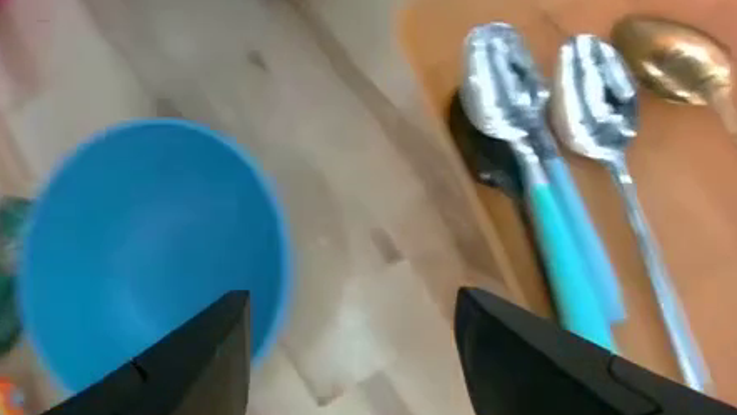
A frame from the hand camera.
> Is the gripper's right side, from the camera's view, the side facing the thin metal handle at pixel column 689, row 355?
yes
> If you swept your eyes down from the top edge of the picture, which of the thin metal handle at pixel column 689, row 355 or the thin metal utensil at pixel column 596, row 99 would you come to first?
the thin metal utensil
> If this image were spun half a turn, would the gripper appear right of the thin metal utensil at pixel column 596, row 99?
yes
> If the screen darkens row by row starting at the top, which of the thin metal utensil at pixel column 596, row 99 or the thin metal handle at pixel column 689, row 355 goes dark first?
the thin metal utensil
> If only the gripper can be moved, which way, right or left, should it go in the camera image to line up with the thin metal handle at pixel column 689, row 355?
right
